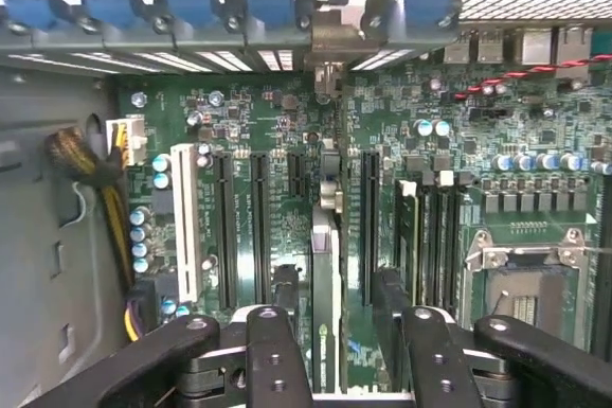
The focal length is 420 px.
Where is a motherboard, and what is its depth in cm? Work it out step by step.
Position in the image: (474, 169)
Opposite edges: (134, 241), (605, 211)
Apparent size = √((605 - 134)² + (241 - 211)²) = 472 px
Real size ≈ 27.3 cm
Depth = focal length · real size / apparent size = 420 · 27.3 / 472 = 24.3 cm
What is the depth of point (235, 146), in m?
0.232
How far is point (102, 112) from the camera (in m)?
0.217
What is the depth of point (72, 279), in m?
0.189
